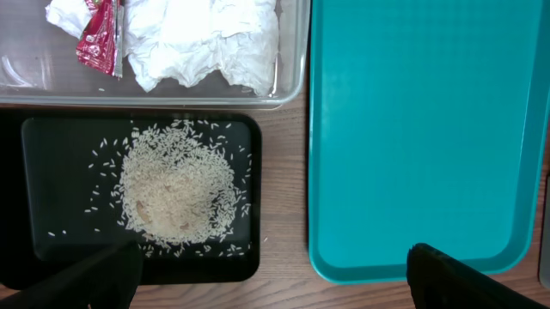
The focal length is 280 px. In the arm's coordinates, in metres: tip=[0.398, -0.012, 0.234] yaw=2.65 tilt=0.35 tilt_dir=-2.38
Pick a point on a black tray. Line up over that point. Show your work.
Black tray: pixel (37, 254)
Spot straight below the gripper: (252, 158)
Error right in the picture: about -0.250 m
Error up in the picture: about -0.112 m
Picture right, in the arm's axes = (cos(yaw), sin(yaw)) = (cos(2.65), sin(2.65)) = (-0.882, 0.472)
Picture up, in the arm's axes = (-sin(yaw), cos(yaw)) = (-0.472, -0.882)
Move = error right * picture right + error up * picture up = -0.250 * (-0.882, 0.472) + (-0.112) * (-0.472, -0.882) = (0.273, -0.019) m
Target = tip + move = (0.398, -0.012) + (0.273, -0.019) = (0.671, -0.031) m
Distance to move = sqrt(0.273^2 + (-0.019)^2) = 0.274 m
Lined up before the move (within 0.02 m)? 0.274 >= 0.02, so no
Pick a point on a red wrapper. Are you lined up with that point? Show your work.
Red wrapper: pixel (100, 44)
Spot straight below the gripper: (252, 158)
Error right in the picture: about -0.140 m
Error up in the picture: about 0.112 m
Picture right, in the arm's axes = (cos(yaw), sin(yaw)) = (cos(2.65), sin(2.65)) = (-0.882, 0.472)
Picture up, in the arm's axes = (-sin(yaw), cos(yaw)) = (-0.472, -0.882)
Move = error right * picture right + error up * picture up = -0.140 * (-0.882, 0.472) + 0.112 * (-0.472, -0.882) = (0.071, -0.165) m
Target = tip + move = (0.398, -0.012) + (0.071, -0.165) = (0.469, -0.177) m
Distance to move = sqrt(0.071^2 + (-0.165)^2) = 0.180 m
Lined up (within 0.02 m)? 0.180 >= 0.02, so no
